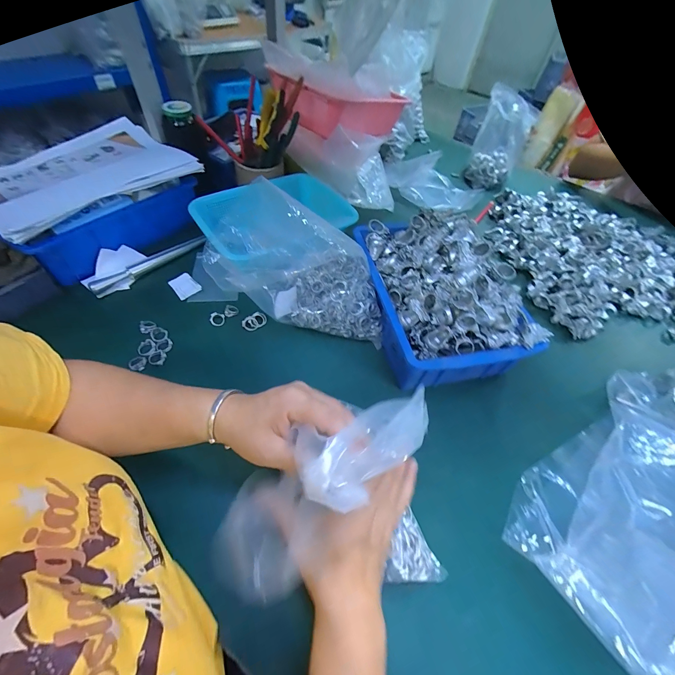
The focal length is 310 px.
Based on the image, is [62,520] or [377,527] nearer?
[62,520]

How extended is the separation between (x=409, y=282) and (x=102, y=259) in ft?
1.72

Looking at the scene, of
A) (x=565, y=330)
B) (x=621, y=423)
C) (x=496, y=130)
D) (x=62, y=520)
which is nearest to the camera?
(x=62, y=520)

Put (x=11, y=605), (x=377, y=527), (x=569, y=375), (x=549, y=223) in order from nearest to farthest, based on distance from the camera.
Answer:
(x=11, y=605), (x=377, y=527), (x=569, y=375), (x=549, y=223)

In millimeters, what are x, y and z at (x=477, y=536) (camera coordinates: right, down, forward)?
(156, 222, 351)

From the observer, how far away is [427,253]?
447 millimetres

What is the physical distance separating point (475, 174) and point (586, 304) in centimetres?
42.6

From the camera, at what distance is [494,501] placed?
37.4cm

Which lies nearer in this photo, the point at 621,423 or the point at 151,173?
the point at 621,423

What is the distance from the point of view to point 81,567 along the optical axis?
0.19 meters

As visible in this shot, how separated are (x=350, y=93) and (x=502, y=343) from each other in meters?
0.61

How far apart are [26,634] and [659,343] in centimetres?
84.5

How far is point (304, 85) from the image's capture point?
561mm

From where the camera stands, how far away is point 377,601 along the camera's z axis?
0.24 m

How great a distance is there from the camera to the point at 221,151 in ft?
2.51

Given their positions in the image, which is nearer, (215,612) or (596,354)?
(215,612)

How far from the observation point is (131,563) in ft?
0.72

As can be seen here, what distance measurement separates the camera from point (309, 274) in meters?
0.49

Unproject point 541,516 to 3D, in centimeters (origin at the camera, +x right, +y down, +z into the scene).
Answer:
(23.6, 20.7, 36.3)

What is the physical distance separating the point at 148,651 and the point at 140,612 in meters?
0.02

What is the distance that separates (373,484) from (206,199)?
578 mm

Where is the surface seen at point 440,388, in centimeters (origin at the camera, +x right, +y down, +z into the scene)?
(15.1, 7.5, 46.1)

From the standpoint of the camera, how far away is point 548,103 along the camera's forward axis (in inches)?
60.09
